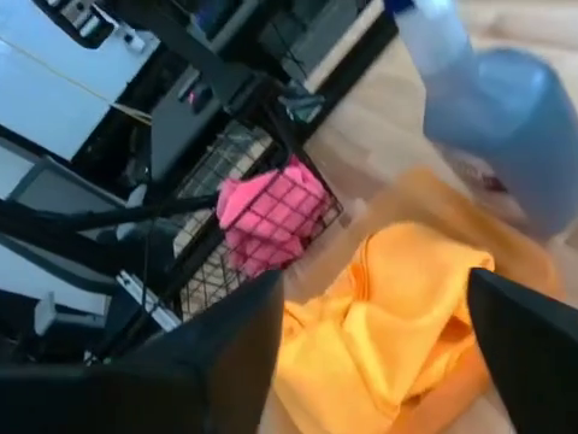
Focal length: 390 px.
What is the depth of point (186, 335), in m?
0.067
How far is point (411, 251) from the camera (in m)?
0.332
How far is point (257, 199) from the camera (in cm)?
44.4
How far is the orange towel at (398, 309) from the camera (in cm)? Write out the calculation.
Real span ~ 18.4 cm
Opposite edges: (288, 411), (467, 246)
Apparent span = sqrt((467 - 288)**2 + (411 - 246)**2) = 243 px
Depth = focal length * real span / apparent span = 390 * 18.4 / 243 = 29.5 cm
